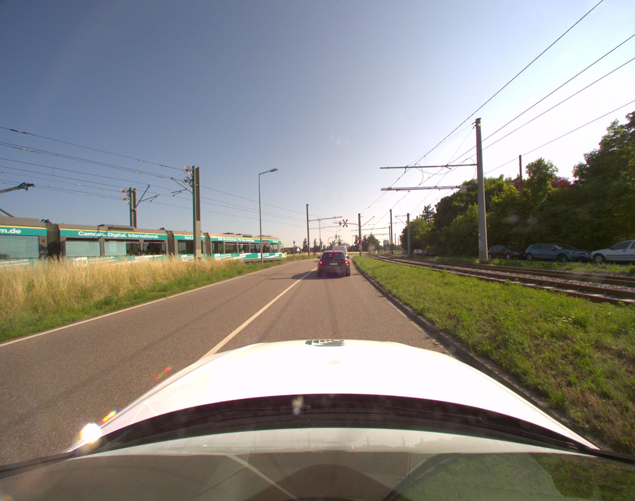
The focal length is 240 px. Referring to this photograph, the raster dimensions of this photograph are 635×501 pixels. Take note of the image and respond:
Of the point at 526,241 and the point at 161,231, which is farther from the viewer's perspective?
the point at 526,241

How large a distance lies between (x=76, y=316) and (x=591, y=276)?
663 inches

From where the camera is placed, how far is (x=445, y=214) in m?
39.7

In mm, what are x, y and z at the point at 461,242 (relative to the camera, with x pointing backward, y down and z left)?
(-33574, -1086, -20435)

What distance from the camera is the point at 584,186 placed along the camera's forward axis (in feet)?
63.6

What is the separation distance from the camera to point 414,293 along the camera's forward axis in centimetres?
663

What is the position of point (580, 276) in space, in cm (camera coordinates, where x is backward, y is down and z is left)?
(-960, 104, -1080)

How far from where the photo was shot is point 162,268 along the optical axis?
37.7ft

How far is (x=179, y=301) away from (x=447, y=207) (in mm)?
42403

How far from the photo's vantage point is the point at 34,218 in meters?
14.3

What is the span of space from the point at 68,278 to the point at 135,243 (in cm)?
1226

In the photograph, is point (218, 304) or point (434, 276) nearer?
point (218, 304)

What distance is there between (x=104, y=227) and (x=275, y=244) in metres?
20.1

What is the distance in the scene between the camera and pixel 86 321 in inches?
216

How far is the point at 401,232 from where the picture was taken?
229ft

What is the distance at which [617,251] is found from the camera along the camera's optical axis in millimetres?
13805

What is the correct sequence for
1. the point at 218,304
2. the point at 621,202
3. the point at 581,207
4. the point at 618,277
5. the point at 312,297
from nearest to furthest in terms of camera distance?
the point at 218,304 → the point at 312,297 → the point at 618,277 → the point at 621,202 → the point at 581,207

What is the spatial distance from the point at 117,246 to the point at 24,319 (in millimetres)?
13884

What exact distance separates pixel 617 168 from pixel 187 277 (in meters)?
34.5

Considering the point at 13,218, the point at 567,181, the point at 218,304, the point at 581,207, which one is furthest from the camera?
the point at 567,181

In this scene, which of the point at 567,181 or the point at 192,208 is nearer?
the point at 192,208

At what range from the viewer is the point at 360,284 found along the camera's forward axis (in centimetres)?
1019

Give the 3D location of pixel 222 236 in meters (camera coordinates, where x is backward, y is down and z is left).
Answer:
(-24.59, -1.38, 9.74)
